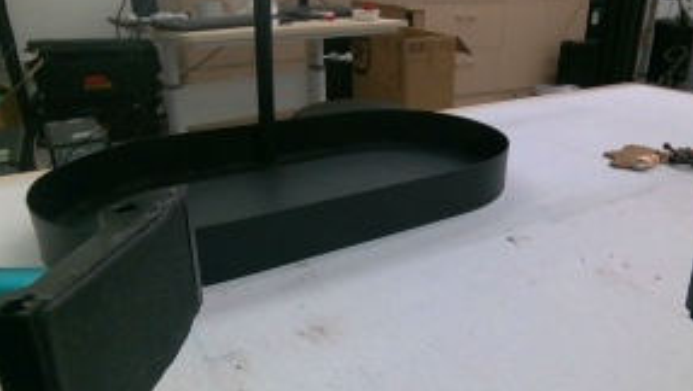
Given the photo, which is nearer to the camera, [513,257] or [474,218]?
[513,257]

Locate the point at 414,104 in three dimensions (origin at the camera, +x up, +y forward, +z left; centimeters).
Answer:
(42.1, 241.0, -31.6)

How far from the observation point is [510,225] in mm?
302

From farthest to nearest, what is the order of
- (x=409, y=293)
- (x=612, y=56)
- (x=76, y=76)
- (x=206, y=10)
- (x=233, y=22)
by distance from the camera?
(x=76, y=76)
(x=206, y=10)
(x=233, y=22)
(x=612, y=56)
(x=409, y=293)

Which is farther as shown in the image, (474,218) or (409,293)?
(474,218)

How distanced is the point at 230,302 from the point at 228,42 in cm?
127.3

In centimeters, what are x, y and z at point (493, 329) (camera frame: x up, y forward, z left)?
(-5.6, 21.4, -6.1)

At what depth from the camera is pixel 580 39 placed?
3409mm

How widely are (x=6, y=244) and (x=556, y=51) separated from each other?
359.7cm

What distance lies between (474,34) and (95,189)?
304.9cm

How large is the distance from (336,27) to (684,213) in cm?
140.1

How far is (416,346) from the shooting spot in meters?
0.207

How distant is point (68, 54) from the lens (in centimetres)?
243.4

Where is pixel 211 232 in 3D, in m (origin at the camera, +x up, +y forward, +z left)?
(-0.017, 0.241, 0.060)

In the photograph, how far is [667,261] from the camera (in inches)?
10.17

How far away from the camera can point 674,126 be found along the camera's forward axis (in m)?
0.497

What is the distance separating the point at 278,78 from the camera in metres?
2.072

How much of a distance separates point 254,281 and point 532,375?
0.432ft

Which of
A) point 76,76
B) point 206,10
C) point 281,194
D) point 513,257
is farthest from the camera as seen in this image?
point 76,76

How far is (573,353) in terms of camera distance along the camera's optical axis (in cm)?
19.8

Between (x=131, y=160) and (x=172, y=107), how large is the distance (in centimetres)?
151.6

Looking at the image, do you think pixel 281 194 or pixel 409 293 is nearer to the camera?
pixel 409 293

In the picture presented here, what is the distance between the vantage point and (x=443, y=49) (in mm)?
2352
